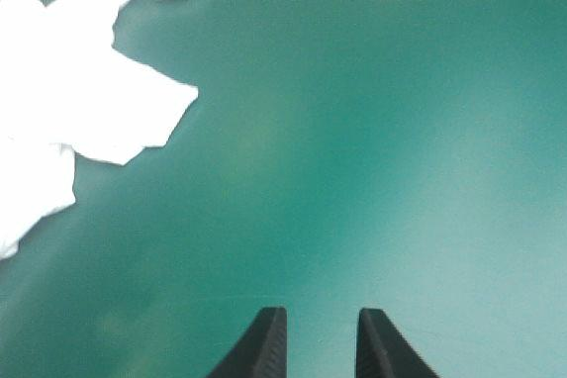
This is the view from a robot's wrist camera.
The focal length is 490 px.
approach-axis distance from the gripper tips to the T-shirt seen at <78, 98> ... 0.334 m
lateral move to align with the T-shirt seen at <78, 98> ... Left 0.209 m
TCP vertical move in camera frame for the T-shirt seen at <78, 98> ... Up
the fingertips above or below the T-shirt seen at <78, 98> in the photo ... Below
